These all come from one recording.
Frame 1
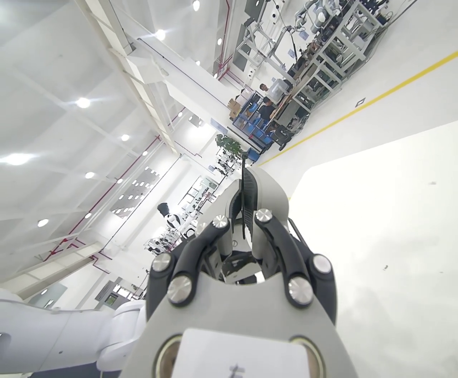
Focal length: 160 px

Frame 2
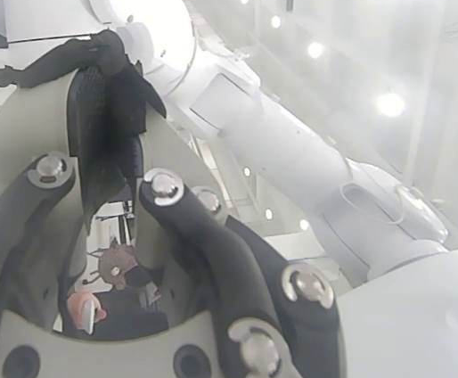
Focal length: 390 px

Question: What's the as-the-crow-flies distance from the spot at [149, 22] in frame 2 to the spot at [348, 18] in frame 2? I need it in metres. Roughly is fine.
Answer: 5.6

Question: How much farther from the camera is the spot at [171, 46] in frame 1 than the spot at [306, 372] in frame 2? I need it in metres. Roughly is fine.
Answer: 4.7

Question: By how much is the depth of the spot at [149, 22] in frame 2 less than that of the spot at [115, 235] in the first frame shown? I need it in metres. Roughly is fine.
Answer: 5.9

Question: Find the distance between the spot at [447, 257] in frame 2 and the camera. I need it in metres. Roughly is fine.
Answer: 0.5

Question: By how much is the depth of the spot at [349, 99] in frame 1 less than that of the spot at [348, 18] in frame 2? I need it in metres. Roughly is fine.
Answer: 2.7

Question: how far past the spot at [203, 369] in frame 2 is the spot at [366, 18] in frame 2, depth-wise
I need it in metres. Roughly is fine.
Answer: 5.0

